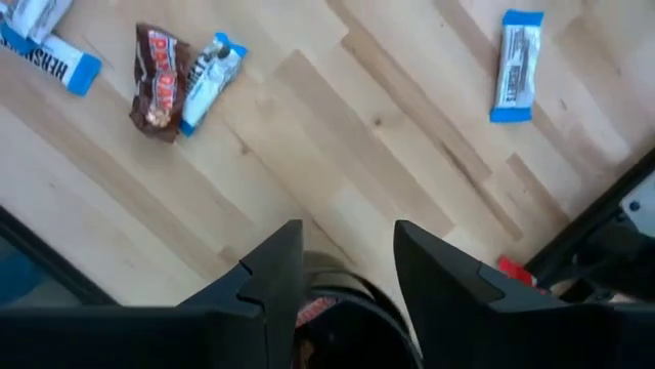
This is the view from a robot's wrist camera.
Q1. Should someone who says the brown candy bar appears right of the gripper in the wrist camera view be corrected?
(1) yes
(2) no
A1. (1)

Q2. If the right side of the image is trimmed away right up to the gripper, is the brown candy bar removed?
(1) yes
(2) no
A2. (2)

